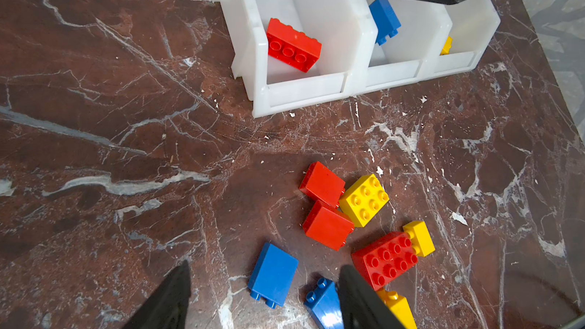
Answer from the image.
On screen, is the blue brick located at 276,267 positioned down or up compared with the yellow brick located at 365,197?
Down.
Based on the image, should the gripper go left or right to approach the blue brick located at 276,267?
Right.
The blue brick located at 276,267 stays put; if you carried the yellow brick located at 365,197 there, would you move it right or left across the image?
Left.
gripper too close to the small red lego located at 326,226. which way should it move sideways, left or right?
Left.
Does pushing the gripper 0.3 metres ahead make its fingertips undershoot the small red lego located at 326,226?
No.
